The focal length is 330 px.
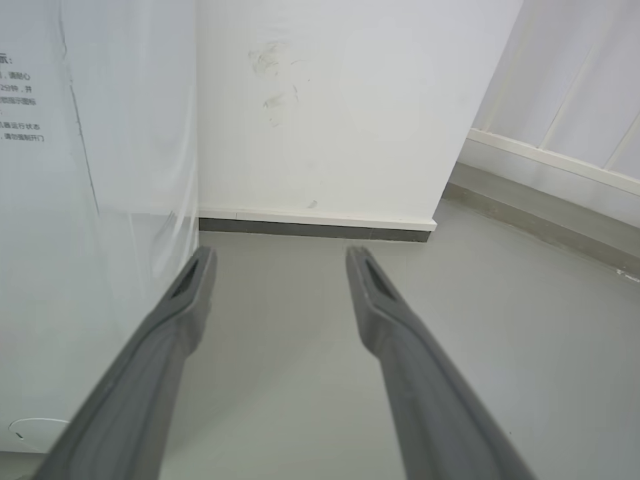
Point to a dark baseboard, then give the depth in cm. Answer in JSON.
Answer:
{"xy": [311, 231], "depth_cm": 97.8}

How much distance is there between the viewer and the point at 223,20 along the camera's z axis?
2.132 ft

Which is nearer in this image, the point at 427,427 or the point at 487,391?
the point at 427,427

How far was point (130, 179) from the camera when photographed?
0.268 m

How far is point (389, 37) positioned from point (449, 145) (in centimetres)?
31.6

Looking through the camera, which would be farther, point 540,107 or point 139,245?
point 540,107

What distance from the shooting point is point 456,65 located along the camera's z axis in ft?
2.565

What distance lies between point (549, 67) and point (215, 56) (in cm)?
121.7

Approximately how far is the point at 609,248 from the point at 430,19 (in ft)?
3.169

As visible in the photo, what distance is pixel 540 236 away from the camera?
125.6 cm

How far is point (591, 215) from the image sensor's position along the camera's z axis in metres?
1.344

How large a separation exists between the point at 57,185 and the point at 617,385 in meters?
1.019

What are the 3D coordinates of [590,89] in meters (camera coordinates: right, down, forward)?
(0.945, -0.528, 1.234)

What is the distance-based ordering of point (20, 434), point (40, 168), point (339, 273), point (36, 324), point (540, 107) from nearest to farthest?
1. point (40, 168)
2. point (36, 324)
3. point (20, 434)
4. point (339, 273)
5. point (540, 107)

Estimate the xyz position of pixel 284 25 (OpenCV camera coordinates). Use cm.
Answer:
(-7.4, -45.1, 67.7)

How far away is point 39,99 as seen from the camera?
15.8 centimetres

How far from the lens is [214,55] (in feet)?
2.243

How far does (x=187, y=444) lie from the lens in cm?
47.8
